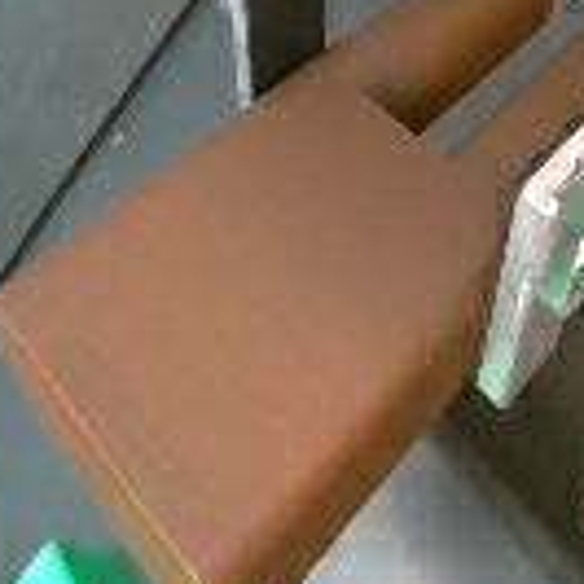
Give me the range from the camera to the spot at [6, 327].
About 11.8 cm from the camera.

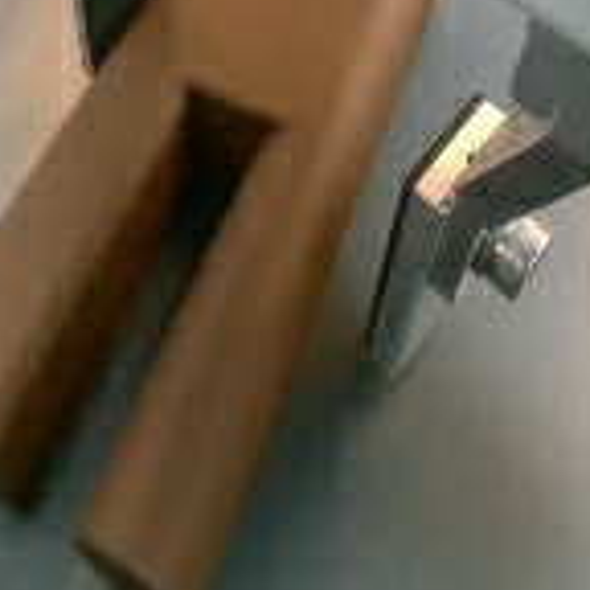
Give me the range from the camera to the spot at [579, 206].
About 16.1 cm from the camera.

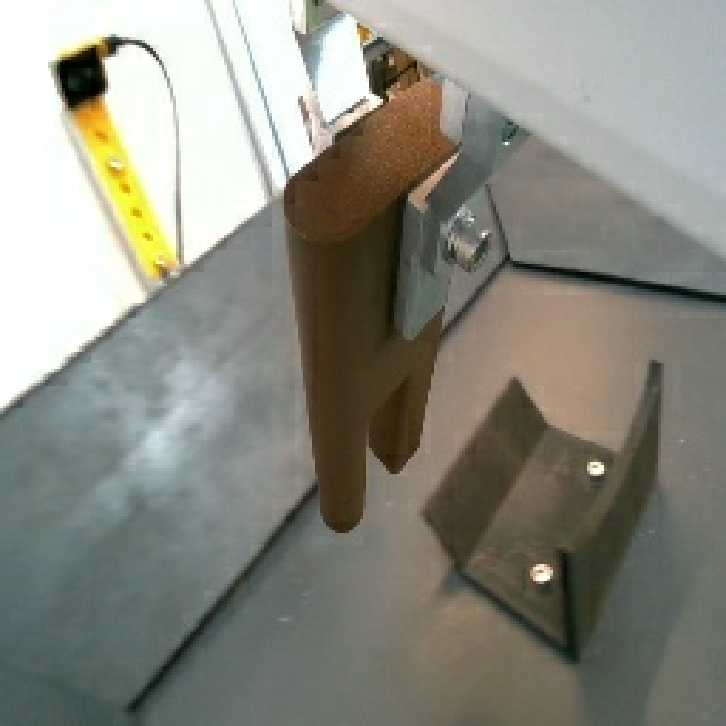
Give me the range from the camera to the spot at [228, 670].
About 31.9 cm from the camera.

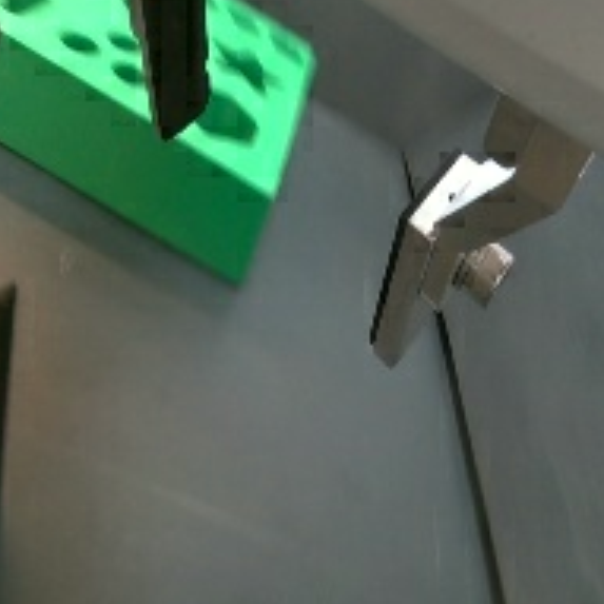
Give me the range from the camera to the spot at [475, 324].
About 33.9 cm from the camera.

